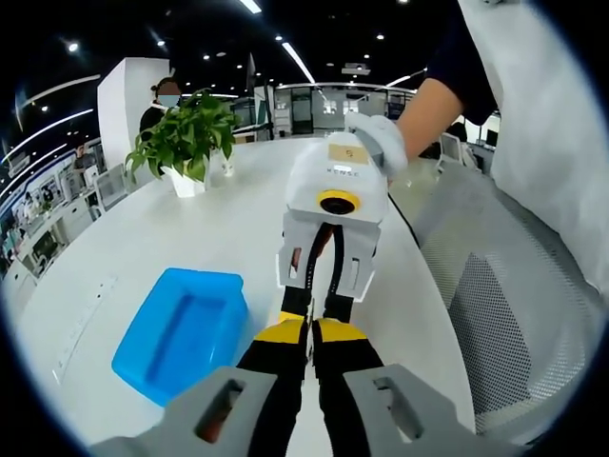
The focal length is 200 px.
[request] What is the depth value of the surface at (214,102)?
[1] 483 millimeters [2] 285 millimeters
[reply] [1] 483 millimeters
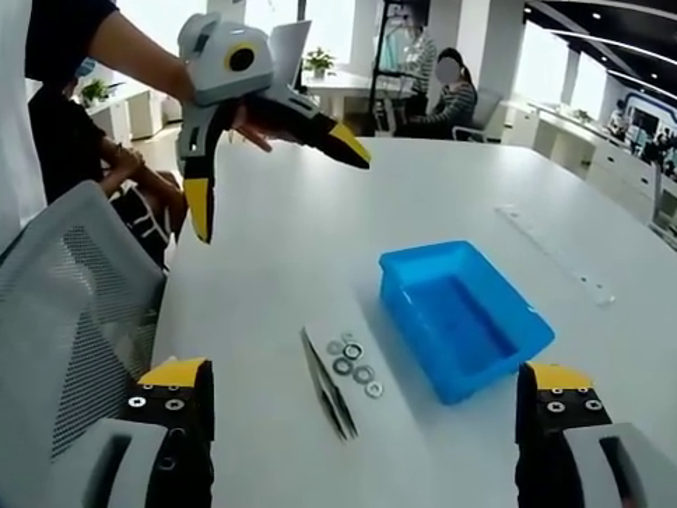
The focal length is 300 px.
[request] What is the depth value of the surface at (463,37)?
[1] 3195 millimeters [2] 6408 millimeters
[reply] [1] 3195 millimeters
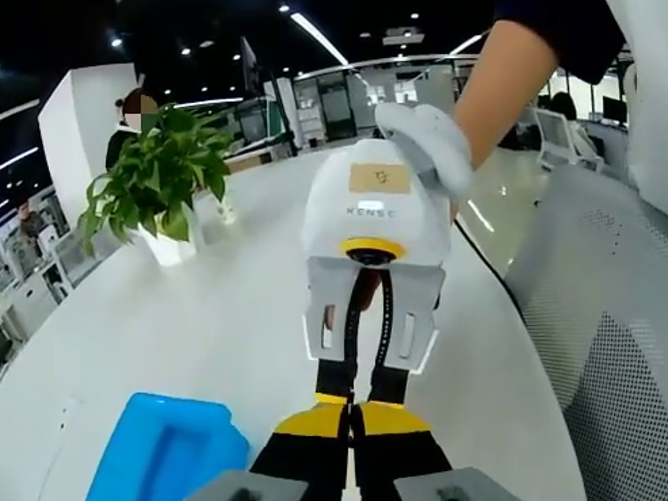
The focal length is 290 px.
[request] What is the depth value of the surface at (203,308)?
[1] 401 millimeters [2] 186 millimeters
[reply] [1] 401 millimeters
